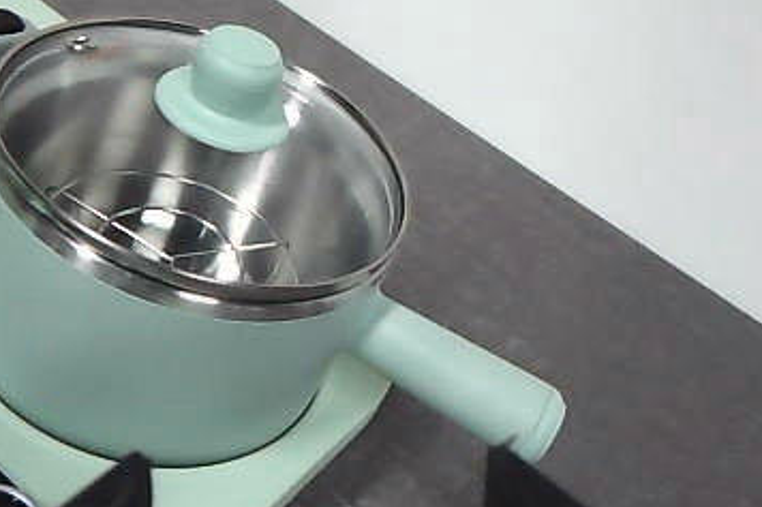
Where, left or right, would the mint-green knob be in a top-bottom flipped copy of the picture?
Left
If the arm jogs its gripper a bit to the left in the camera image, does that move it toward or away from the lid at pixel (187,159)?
Toward
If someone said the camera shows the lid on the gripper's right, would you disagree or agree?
Disagree
